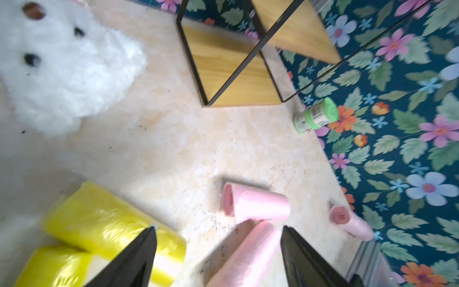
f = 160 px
Which of the pink roll located at (249, 202) or the long yellow roll located at (94, 221) would a right-to-left scan of the image pass over first? Answer in JSON.
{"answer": "the pink roll"}
If the wrist camera were aimed at the long yellow roll located at (94, 221), which way should it pan to aim at the pink roll located at (249, 202), left or right? Answer in JSON.
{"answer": "right"}
If a flash went off at the camera, which object would its light reach last, the pink roll located at (249, 202) or the long yellow roll located at (94, 221)? Answer in JSON.
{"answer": "the pink roll"}
Adding atmospheric haze in post, where far objects fade toward gray, which of the long yellow roll located at (94, 221) or the pink roll located at (249, 202) would keep more of its original color? Answer in JSON.
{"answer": "the long yellow roll"}
